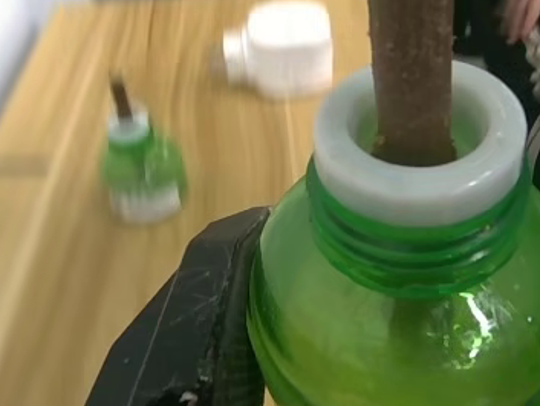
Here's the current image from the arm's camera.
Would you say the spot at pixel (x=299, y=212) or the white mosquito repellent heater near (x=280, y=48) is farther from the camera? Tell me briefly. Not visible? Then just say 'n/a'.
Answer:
I'd go with the white mosquito repellent heater near (x=280, y=48).
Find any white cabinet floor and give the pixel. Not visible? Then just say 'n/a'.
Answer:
n/a
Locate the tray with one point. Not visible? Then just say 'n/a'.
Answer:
n/a
